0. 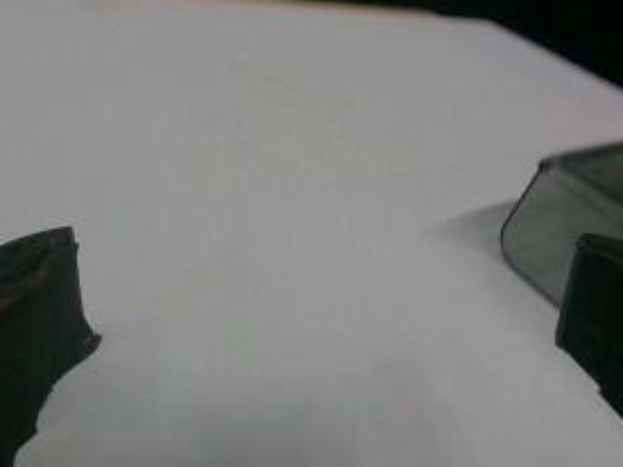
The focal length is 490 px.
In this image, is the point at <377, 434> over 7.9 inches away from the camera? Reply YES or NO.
NO
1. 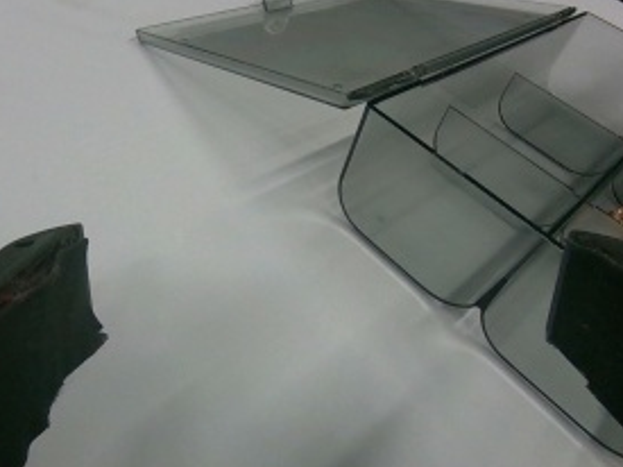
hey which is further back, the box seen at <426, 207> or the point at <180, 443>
the box seen at <426, 207>
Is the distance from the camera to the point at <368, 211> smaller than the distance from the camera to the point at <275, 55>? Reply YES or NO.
YES
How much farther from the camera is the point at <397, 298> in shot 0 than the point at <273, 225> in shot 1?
1.0 inches
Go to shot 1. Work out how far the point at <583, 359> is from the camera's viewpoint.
around 3.3 inches
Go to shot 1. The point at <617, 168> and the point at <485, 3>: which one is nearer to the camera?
the point at <617, 168>
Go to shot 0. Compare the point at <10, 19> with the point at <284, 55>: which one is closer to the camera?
the point at <10, 19>
